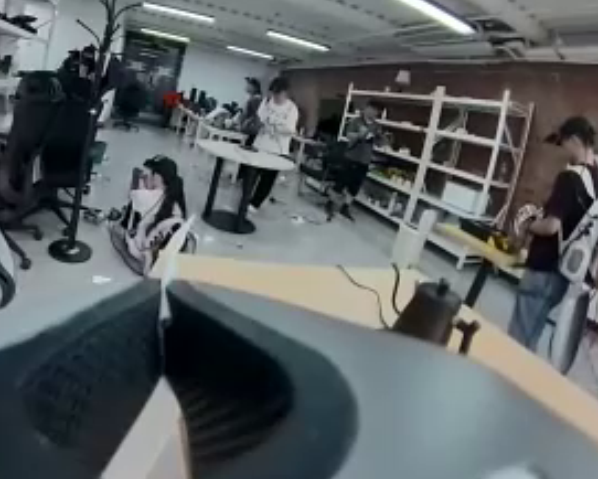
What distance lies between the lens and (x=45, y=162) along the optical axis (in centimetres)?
166.0

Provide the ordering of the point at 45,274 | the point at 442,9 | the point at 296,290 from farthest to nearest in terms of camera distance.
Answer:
1. the point at 442,9
2. the point at 45,274
3. the point at 296,290

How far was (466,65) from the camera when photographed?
4409 millimetres

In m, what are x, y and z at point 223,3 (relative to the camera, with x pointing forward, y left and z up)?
(4.130, 0.920, 3.525)

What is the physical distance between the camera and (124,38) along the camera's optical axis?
394.4cm

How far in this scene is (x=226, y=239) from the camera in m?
3.181

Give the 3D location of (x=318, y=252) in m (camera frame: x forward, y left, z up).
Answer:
(3.588, -0.197, -0.133)

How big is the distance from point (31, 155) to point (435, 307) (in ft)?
6.061

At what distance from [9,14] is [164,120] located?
308.0 centimetres

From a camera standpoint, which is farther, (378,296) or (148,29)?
(148,29)

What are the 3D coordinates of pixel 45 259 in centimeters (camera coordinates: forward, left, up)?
(170.9, 149.7, -23.5)

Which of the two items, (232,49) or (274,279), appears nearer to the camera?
(274,279)

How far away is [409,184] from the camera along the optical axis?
15.514 ft

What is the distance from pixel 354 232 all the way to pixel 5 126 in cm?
401.0

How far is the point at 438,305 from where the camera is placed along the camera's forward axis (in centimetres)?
75.9

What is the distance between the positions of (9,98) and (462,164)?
563.8 cm

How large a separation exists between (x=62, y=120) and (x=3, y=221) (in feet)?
2.684

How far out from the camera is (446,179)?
4583 millimetres

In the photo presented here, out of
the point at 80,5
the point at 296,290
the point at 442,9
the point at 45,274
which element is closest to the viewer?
the point at 296,290

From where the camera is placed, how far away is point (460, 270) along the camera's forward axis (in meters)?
4.058

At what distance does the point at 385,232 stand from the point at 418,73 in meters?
2.602

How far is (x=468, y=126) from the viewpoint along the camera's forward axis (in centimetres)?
446.2
